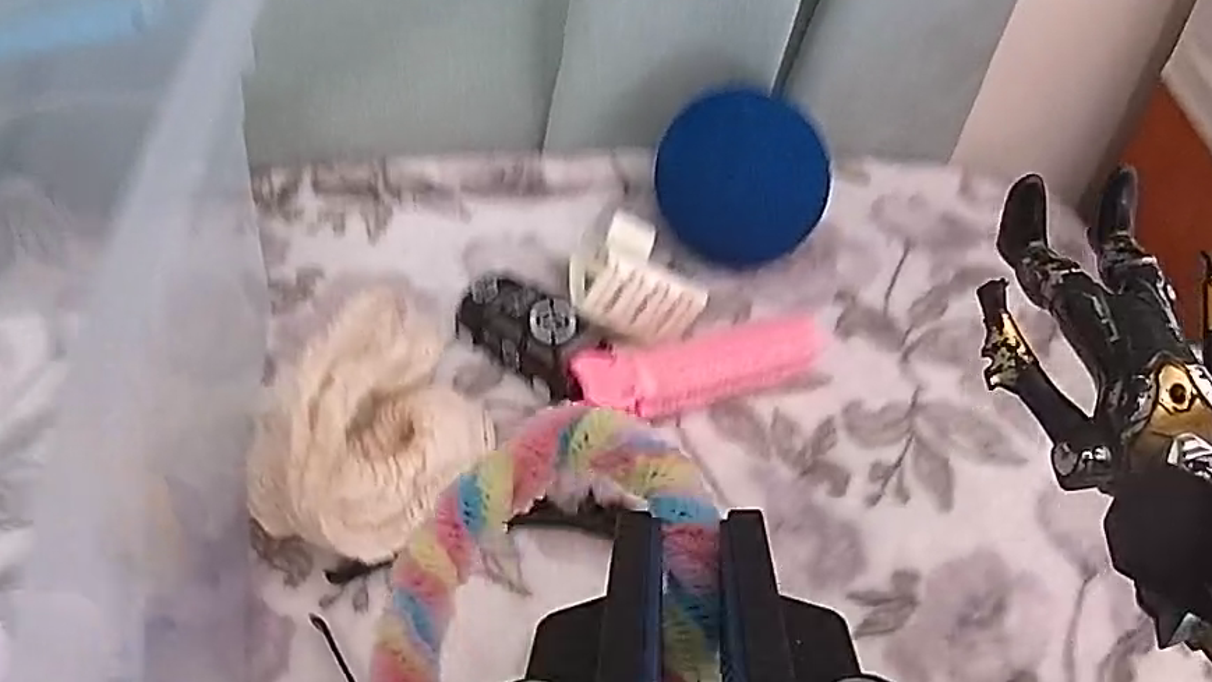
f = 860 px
To centre the cream scrunchie in the photo, should the camera be panned left or right?
A. left
B. right
A
Would a coin placed midway between the pink hair roller and the cream scrunchie be on the left of the cream scrunchie in the photo?
A. no
B. yes
A
If the wrist rolled 180 degrees so the camera is upside down, would the blue ball show up to the right or left of the black toy car?
A. left
B. right
A
Seen from the camera, in which direction would pushing the blue ball sideways never bring it nearer to the black toy car: left or right?
A. left
B. right
B
